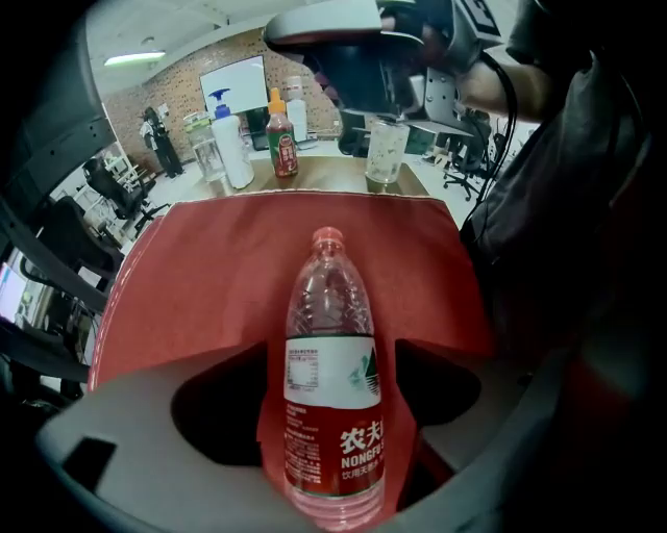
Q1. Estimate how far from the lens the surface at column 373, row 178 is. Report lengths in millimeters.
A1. Roughly 310 millimeters from the viewpoint.

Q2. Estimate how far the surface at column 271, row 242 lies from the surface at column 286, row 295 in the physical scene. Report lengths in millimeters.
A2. Approximately 84 millimeters.

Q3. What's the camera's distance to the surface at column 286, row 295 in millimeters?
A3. I'd estimate 167 millimeters.

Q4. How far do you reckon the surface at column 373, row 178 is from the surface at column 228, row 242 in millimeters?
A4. I'd say 305 millimeters.

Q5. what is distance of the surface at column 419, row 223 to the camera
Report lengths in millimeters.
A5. It's 232 millimeters away.

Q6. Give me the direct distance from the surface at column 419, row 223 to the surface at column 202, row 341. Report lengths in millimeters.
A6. About 335 millimeters apart.

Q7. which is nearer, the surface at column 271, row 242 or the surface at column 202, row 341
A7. The nearer one is the surface at column 202, row 341.

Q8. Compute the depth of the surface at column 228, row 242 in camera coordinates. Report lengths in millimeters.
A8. Roughly 210 millimeters from the viewpoint.

